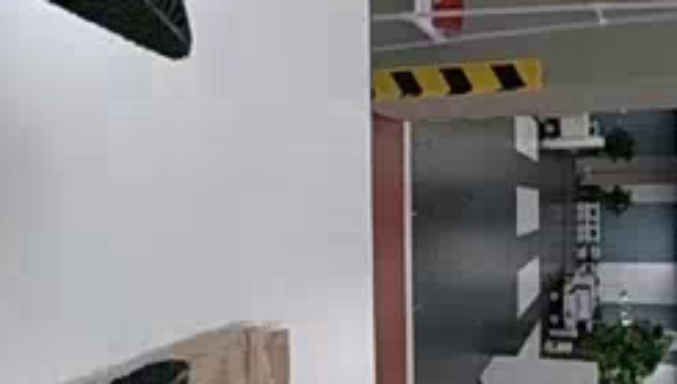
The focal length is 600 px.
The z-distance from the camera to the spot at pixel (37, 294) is 0.273 meters.
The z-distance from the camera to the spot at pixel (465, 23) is 2.084 meters.
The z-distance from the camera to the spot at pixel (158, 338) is 0.336 meters.
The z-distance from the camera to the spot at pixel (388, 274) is 2.878 meters.
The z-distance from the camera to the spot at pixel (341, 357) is 0.533 meters.
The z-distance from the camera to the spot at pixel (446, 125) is 3.901 meters.
